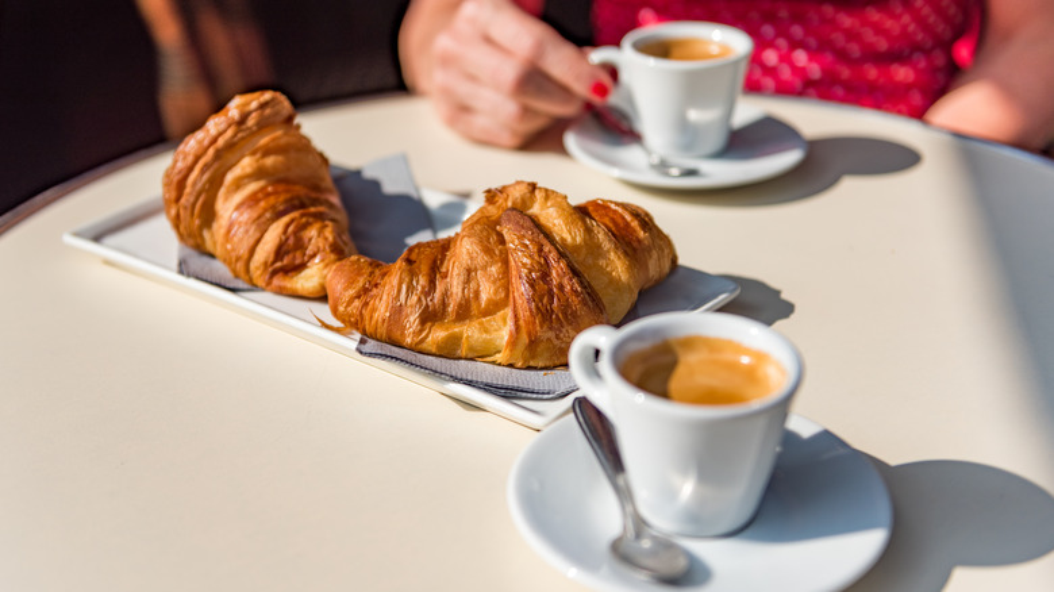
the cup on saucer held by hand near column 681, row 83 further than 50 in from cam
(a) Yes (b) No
b
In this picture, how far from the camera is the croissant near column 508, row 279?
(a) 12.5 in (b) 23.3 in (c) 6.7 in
b
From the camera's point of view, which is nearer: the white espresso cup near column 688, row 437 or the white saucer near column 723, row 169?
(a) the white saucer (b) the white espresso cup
b
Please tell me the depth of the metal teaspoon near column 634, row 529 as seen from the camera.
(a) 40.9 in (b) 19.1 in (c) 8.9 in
b
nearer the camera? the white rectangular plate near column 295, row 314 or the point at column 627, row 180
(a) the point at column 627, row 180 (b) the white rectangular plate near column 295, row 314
b
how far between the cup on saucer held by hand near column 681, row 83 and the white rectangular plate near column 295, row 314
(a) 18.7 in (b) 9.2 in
b
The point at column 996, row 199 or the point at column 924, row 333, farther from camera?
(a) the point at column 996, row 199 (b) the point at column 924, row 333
a
